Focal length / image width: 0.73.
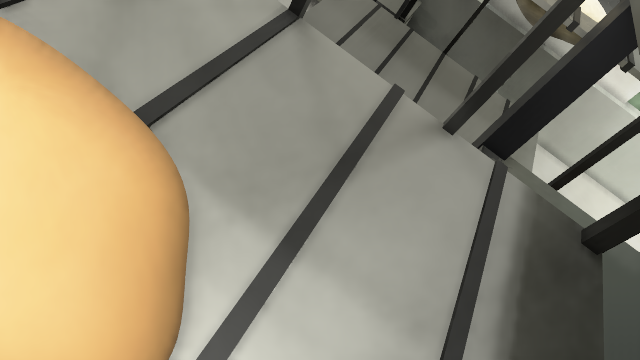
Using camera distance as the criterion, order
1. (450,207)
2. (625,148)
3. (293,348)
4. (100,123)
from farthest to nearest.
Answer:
(625,148) → (450,207) → (293,348) → (100,123)

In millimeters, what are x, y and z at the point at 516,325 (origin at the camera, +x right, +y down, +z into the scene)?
(182, 135, 436)

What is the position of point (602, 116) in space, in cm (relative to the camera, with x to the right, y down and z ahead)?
(121.1, -27.2, 201.9)

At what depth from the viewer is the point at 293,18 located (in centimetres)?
56.6

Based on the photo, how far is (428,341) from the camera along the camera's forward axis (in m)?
0.382

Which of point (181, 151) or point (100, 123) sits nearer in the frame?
point (100, 123)

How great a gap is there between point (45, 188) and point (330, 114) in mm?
317

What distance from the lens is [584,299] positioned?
50.3 centimetres

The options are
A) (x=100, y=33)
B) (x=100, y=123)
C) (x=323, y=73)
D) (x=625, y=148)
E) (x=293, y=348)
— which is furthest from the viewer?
(x=625, y=148)

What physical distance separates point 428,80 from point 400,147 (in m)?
1.238

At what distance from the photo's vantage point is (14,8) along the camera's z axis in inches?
15.59

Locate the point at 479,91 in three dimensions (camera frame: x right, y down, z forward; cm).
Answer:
(18.0, -10.0, 53.2)

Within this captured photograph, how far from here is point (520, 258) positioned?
0.496m

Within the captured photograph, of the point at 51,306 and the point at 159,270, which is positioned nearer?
the point at 51,306

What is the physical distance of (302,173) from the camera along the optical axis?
43.0cm

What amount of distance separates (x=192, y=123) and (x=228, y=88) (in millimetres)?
64

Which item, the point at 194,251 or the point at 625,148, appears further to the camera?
the point at 625,148

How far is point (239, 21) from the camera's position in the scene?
52.4cm

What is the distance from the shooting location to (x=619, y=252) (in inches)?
44.82

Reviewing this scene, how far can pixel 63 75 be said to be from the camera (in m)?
0.263

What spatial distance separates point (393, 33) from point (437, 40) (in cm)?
44.0

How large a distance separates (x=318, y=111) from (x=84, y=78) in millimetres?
254

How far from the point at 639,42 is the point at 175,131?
0.667 m
